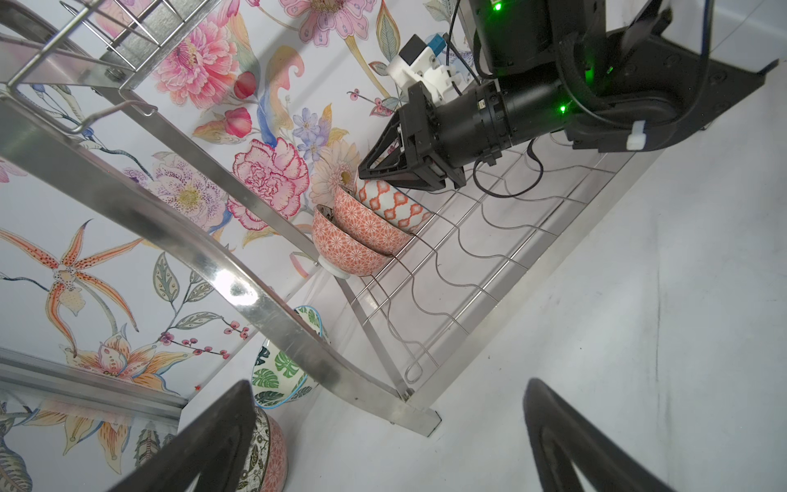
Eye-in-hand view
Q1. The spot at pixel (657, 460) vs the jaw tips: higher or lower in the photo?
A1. In the photo, the spot at pixel (657, 460) appears lower than the jaw tips.

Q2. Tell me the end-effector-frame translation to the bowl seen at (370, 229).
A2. Shift 22 millimetres left, 44 millimetres down and 223 millimetres forward.

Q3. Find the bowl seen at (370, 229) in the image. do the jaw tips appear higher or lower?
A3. The jaw tips are lower in the image.

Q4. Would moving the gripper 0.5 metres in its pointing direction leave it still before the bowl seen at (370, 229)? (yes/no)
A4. no

